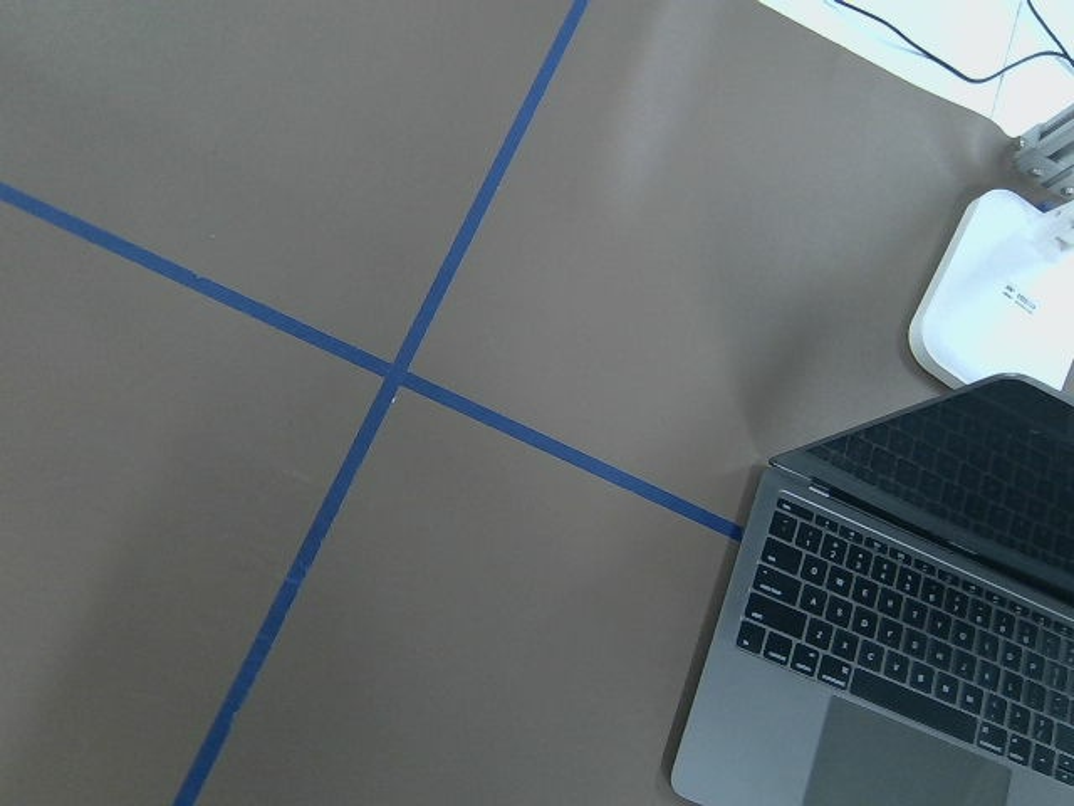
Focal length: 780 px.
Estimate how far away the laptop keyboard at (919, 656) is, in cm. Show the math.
Physical size ~ 10.3 cm
Endpoints: (896, 713), (954, 574)
Apparent size = sqrt((954 - 896)**2 + (713 - 574)**2) = 151 px
Distance from the camera = focal length * physical size / apparent size = 780 * 10.3 / 151 = 53.2 cm
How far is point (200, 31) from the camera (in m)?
0.514
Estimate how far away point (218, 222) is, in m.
0.489
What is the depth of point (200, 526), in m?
0.449
